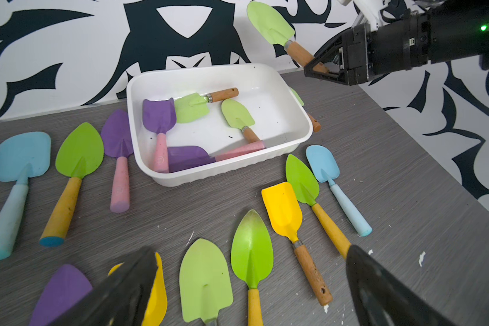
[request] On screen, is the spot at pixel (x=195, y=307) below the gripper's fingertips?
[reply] yes
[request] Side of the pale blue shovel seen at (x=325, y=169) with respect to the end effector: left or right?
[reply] right
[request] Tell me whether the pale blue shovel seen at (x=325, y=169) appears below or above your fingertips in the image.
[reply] above
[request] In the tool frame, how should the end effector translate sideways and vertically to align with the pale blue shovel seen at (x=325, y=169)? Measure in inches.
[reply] right: 7 inches and down: 6 inches
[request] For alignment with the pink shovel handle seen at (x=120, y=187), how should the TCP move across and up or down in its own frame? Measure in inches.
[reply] left: 8 inches and down: 4 inches
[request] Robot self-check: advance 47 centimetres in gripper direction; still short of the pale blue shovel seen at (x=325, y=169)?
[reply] no
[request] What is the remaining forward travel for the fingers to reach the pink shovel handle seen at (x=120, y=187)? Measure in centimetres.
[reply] approximately 19 centimetres
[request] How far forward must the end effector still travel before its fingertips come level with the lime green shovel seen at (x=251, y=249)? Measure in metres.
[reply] approximately 0.16 metres
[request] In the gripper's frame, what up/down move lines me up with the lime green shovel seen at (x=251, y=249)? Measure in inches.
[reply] down: 8 inches
